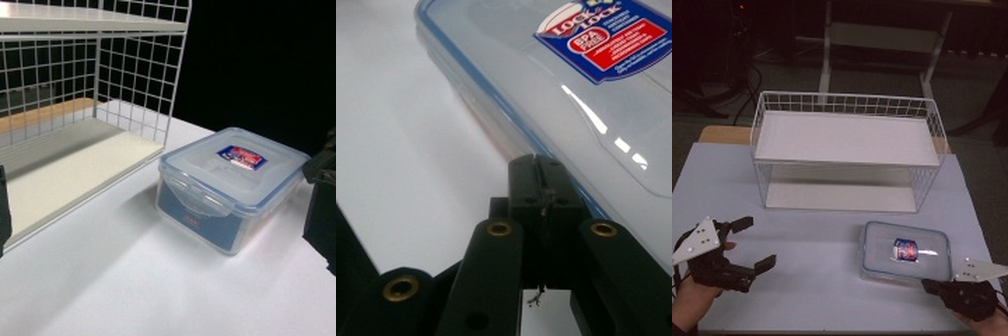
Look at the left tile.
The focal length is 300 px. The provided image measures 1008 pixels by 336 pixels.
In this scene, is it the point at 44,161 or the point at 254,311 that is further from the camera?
the point at 44,161

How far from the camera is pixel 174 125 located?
63.8 cm

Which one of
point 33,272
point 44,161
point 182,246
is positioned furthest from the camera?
point 44,161

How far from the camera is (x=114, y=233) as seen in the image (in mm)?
321

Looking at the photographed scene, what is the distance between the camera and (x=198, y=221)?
331 millimetres

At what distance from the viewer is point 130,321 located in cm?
23.7

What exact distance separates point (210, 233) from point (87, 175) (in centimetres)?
16.9

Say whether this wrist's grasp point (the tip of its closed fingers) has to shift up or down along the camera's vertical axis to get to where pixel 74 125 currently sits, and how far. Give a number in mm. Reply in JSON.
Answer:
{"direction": "up", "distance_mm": 82}

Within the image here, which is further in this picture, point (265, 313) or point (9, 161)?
point (9, 161)

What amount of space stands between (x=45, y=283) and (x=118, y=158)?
220mm

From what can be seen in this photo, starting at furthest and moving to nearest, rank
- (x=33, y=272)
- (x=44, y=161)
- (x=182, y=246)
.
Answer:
1. (x=44, y=161)
2. (x=182, y=246)
3. (x=33, y=272)

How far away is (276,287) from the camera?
0.990ft

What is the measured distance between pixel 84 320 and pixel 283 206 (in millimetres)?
306

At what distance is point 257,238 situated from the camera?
36.1cm

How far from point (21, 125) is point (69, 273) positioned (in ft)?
1.075

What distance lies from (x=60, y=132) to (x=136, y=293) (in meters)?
0.310

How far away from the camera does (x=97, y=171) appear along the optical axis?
397mm

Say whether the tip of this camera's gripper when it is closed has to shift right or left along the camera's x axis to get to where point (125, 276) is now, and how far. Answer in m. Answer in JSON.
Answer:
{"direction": "left", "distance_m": 0.034}

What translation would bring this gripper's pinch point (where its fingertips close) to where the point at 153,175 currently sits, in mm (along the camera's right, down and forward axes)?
(-17, 4, 329)

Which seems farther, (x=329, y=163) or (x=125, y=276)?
(x=329, y=163)

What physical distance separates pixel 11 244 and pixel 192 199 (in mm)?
184

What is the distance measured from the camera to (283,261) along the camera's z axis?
13.25 inches

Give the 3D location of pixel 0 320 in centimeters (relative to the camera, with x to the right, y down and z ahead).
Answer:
(-12.5, 11.4, 21.2)

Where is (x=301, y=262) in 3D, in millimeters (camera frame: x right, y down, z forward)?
(139, 100, 339)

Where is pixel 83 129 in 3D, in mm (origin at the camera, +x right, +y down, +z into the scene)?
(-144, -65, 503)

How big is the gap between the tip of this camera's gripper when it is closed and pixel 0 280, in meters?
0.205

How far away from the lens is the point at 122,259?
291mm
